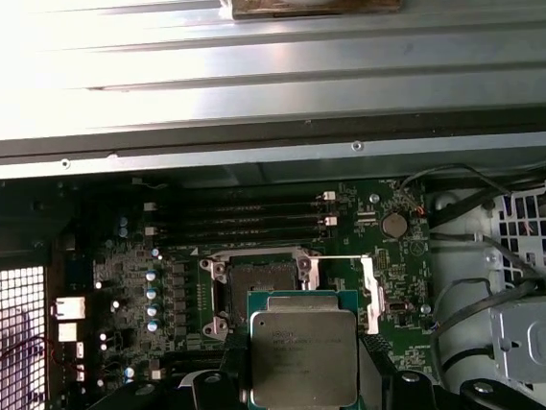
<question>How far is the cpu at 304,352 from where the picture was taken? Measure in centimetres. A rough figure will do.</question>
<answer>15 centimetres</answer>
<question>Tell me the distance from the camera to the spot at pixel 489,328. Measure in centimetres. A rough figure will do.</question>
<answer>32 centimetres</answer>
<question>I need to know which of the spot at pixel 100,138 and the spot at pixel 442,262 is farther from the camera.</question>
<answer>the spot at pixel 442,262</answer>
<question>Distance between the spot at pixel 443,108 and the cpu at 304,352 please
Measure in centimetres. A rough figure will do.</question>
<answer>26 centimetres</answer>
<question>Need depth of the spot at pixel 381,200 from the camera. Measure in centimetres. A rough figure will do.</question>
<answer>32 centimetres</answer>
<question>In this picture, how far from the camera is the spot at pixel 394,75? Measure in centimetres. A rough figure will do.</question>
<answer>32 centimetres</answer>
